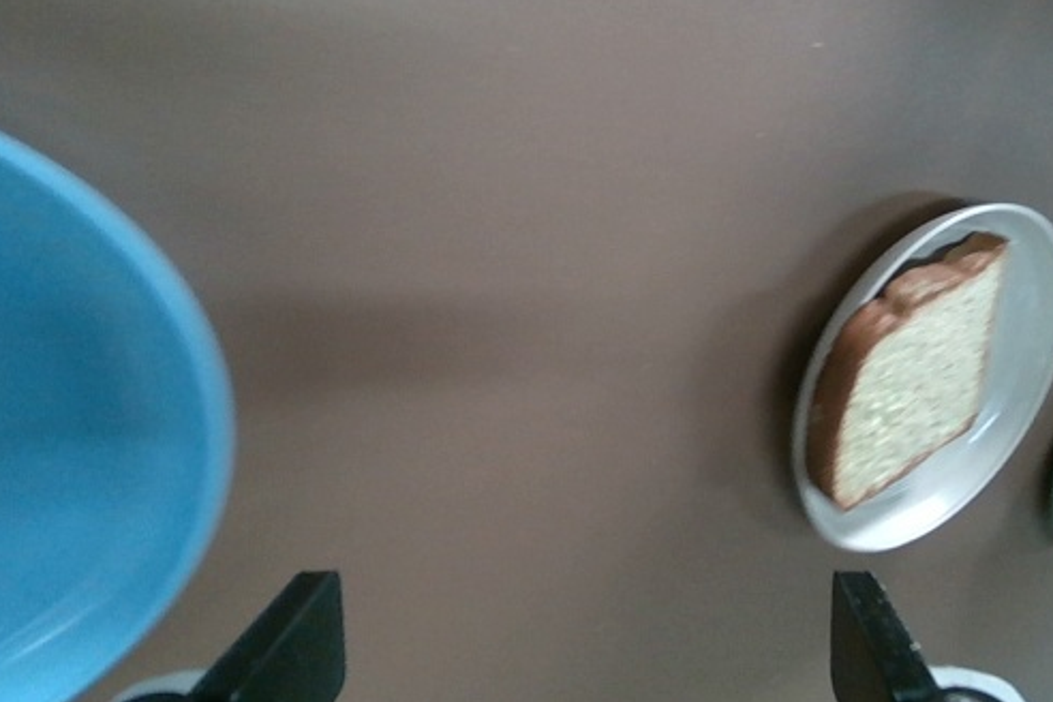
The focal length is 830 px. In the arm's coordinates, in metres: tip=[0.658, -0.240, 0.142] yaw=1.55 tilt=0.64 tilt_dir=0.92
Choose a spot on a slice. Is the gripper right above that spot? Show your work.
Slice: at (899, 388)
Going straight down, the gripper lands at: (385, 302)
Gap right in the image ≈ 0.211 m
Gap up in the image ≈ -0.085 m
Image right, in the arm's axes = (cos(yaw), sin(yaw)) = (cos(1.55), sin(1.55)) = (0.021, 1.000)
Image up, in the arm's axes = (-sin(yaw), cos(yaw)) = (-1.000, 0.021)
Move = gap right · image right + gap up · image up = 0.211 · (0.021, 1.000) + (-0.085) · (-1.000, 0.021) = (0.089, 0.209) m
Goal = tip + move = (0.658, -0.240) + (0.089, 0.209) = (0.747, -0.031) m
Length of the move = √(0.089² + 0.209²) = 0.227 m
Lined up (within 0.02 m)? 0.227 ≥ 0.02, so no
